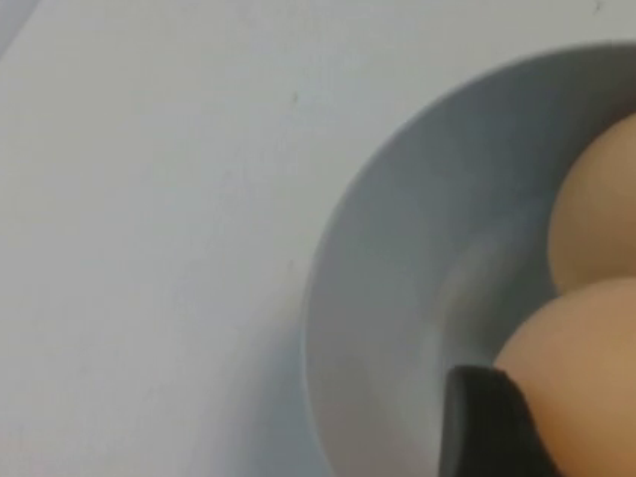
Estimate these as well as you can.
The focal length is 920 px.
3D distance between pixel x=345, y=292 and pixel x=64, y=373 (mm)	154
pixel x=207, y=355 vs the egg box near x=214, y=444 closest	Not in the image.
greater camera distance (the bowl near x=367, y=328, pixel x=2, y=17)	pixel x=2, y=17
